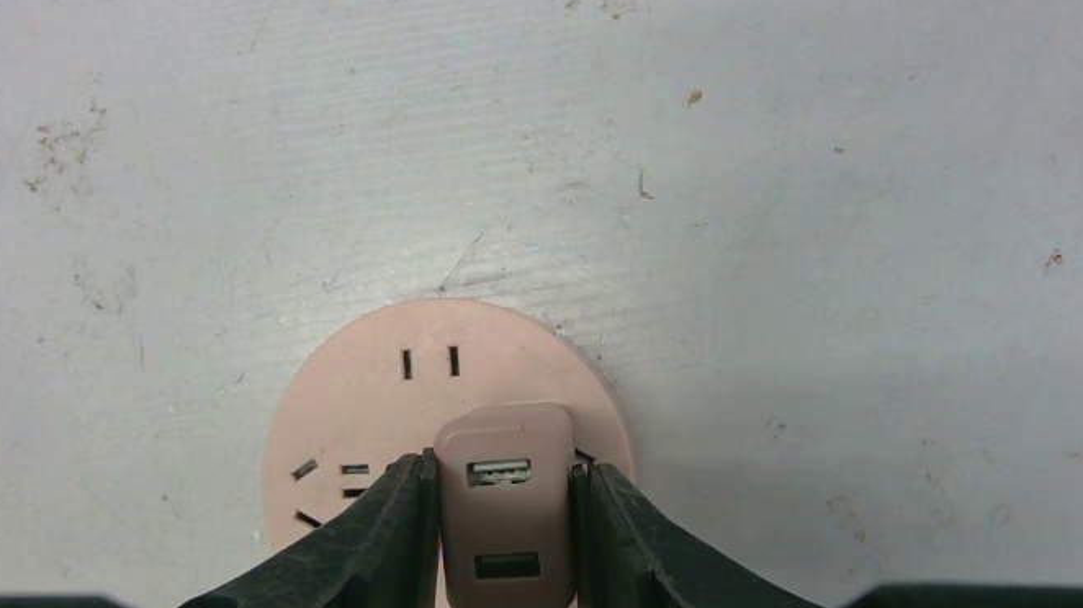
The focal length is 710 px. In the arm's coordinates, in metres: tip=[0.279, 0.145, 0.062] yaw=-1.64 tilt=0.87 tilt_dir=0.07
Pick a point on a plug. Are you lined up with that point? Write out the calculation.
Plug: at (503, 450)
Going straight down, the gripper lands at: (505, 471)
Error right in the picture: about 0.002 m
Error up in the picture: about 0.006 m
Picture right, in the arm's axes = (cos(yaw), sin(yaw)) = (cos(-1.64), sin(-1.64)) = (-0.069, -0.998)
Picture up, in the arm's axes = (-sin(yaw), cos(yaw)) = (0.998, -0.069)
Move = error right * picture right + error up * picture up = 0.002 * (-0.069, -0.998) + 0.006 * (0.998, -0.069) = (0.006, -0.002) m
Goal = tip + move = (0.279, 0.145) + (0.006, -0.002) = (0.285, 0.143) m
Length of the move = sqrt(0.006^2 + (-0.002)^2) = 0.006 m
Lined up (within 0.02 m)? 0.006 < 0.02, so yes
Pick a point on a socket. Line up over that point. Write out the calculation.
Socket: at (431, 360)
Going straight down, the gripper lands at: (505, 471)
Error right in the picture: about -0.026 m
Error up in the picture: about 0.024 m
Picture right, in the arm's axes = (cos(yaw), sin(yaw)) = (cos(-1.64), sin(-1.64)) = (-0.069, -0.998)
Picture up, in the arm's axes = (-sin(yaw), cos(yaw)) = (0.998, -0.069)
Move = error right * picture right + error up * picture up = -0.026 * (-0.069, -0.998) + 0.024 * (0.998, -0.069) = (0.026, 0.024) m
Goal = tip + move = (0.279, 0.145) + (0.026, 0.024) = (0.305, 0.169) m
Length of the move = sqrt(0.026^2 + 0.024^2) = 0.035 m
Lined up before the move (within 0.02 m)? 0.035 >= 0.02, so no
